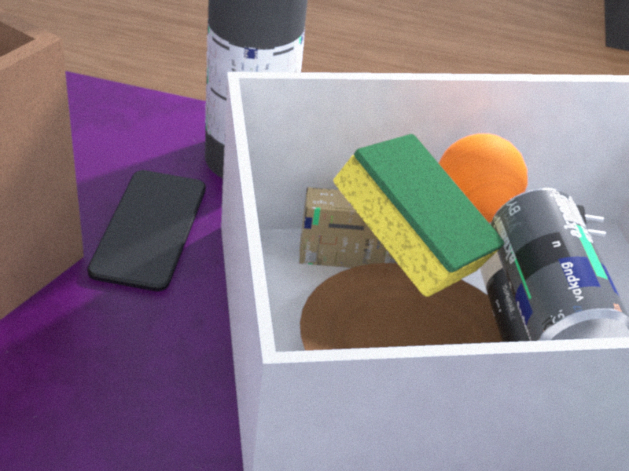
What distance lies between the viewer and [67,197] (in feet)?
2.44

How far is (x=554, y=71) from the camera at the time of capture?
2382mm

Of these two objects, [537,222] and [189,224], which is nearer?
[537,222]

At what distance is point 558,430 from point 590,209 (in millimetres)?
336

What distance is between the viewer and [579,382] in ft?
1.88

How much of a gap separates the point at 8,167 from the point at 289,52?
27.3 cm

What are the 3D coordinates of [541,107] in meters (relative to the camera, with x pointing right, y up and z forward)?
(0.198, 0.111, 0.792)

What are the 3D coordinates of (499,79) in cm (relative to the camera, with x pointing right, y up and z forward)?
(15.6, 13.2, 76.6)

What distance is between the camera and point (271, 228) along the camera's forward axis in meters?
0.85

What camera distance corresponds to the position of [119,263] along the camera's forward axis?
2.589 ft

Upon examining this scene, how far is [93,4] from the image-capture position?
7.870 ft

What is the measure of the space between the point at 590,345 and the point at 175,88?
1726mm

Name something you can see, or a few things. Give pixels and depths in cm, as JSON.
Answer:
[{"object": "sponge", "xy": [417, 213], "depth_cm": 61.9}, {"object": "phone", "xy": [148, 231], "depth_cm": 82.1}]

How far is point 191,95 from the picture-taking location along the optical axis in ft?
7.02

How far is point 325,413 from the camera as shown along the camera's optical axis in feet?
1.84

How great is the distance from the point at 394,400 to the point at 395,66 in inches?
72.81

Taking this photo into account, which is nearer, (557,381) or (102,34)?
(557,381)

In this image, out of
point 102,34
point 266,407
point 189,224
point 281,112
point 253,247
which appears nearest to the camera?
point 266,407
